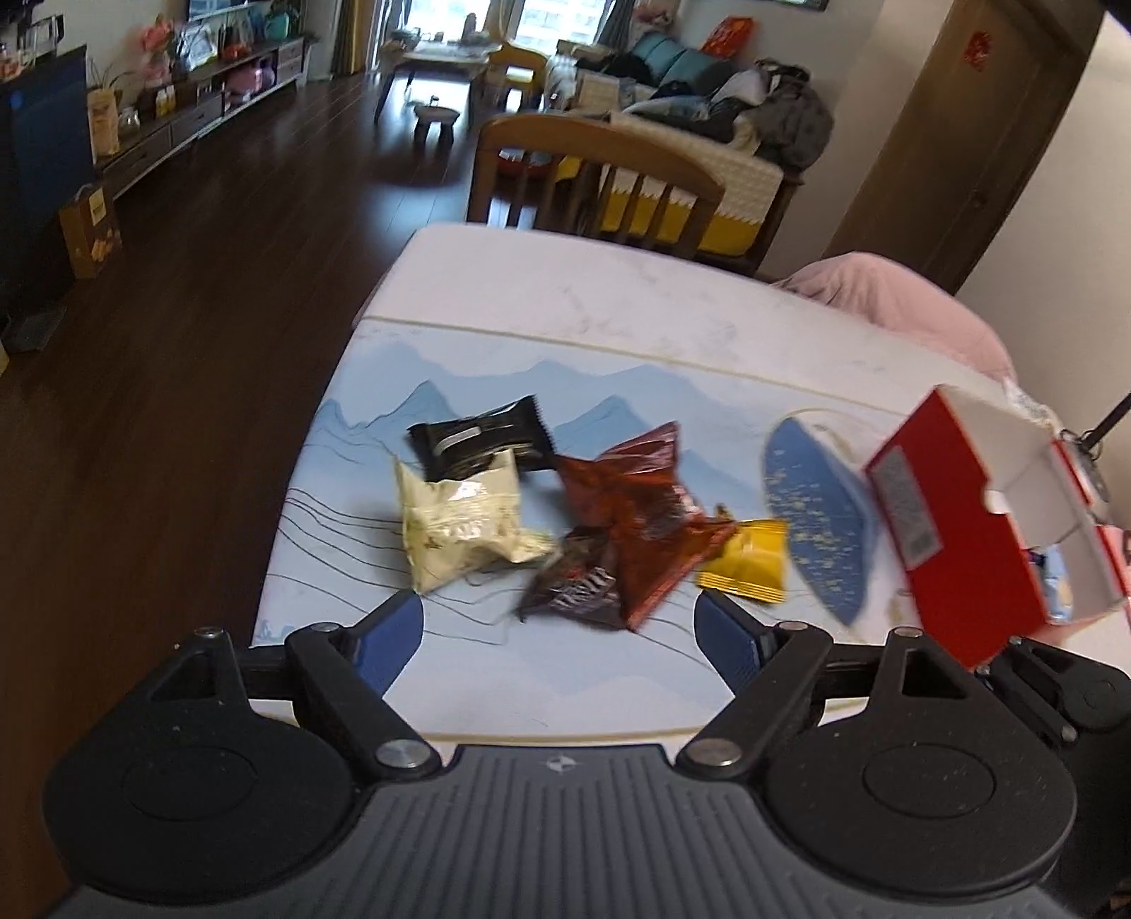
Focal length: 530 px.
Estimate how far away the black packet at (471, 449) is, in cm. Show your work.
Actual size ≈ 7.8 cm
Edges: (419, 463), (547, 430)
Size in pixels = sqrt((547 - 419)^2 + (463 - 430)^2) = 132 px
Distance = focal length * actual size / size in pixels = 530 * 7.8 / 132 = 31.3 cm
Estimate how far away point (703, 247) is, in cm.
192.4
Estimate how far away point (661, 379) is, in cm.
41.5
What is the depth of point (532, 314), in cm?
42.8
